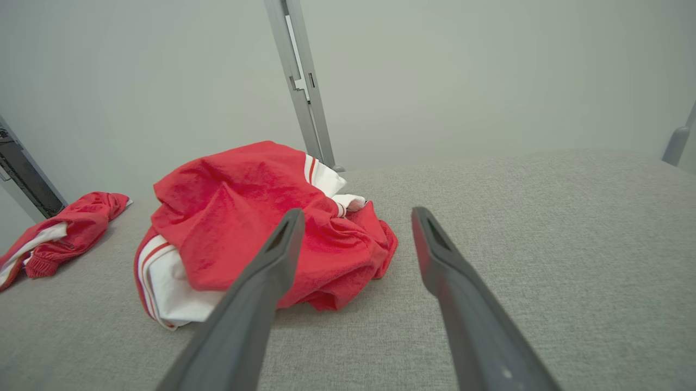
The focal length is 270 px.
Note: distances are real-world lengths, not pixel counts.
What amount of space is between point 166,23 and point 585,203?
2.973 feet

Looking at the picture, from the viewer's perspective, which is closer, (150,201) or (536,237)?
(536,237)

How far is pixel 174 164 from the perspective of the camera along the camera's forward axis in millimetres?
849

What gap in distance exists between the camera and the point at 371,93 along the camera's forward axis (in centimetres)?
68.4

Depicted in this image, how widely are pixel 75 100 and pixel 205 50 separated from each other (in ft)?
1.544

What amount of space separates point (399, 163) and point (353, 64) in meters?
0.292

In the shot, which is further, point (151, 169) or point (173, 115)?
point (151, 169)

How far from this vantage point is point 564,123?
674 mm

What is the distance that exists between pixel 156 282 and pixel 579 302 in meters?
0.315

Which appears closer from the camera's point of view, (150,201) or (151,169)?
(150,201)

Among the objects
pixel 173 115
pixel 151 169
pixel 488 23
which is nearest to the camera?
pixel 488 23

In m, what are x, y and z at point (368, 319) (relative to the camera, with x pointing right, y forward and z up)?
(0.017, 0.213, -0.100)

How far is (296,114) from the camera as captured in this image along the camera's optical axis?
2.414 feet

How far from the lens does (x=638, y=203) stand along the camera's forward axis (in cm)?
27.4

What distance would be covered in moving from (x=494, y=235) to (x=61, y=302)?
0.487 m

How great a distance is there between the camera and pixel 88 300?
0.287m

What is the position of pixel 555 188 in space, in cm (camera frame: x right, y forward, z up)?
(25.1, 31.7, 0.7)

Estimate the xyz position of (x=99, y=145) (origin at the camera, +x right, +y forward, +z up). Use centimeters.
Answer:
(-80.1, 83.8, 15.9)

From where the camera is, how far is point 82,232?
1.220 feet

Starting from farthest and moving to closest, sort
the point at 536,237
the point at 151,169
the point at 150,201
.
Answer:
1. the point at 151,169
2. the point at 150,201
3. the point at 536,237

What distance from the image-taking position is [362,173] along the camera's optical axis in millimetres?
447

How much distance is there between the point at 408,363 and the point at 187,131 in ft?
2.803

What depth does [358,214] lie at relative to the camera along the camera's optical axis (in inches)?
10.85
